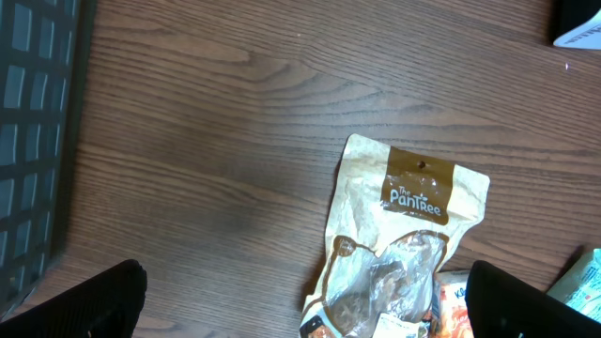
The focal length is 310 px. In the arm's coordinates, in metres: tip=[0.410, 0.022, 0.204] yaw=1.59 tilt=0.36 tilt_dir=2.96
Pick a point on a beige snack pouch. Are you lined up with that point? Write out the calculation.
Beige snack pouch: at (409, 200)
Where the gripper would land: (286, 182)
Gap right in the picture ≈ 0.116 m
Gap up in the picture ≈ -0.014 m
Picture right, in the arm's axes = (cos(yaw), sin(yaw)) = (cos(1.59), sin(1.59)) = (-0.019, 1.000)
Picture up, in the arm's axes = (-sin(yaw), cos(yaw)) = (-1.000, -0.019)
Move = gap right × picture right + gap up × picture up = 0.116 × (-0.019, 1.000) + (-0.014) × (-1.000, -0.019) = (0.012, 0.116) m
Goal = tip + move = (0.410, 0.022) + (0.012, 0.116) = (0.422, 0.138) m
Length of the move = √(0.012² + 0.116²) = 0.117 m
Lined up (within 0.02 m)? 0.117 ≥ 0.02, so no
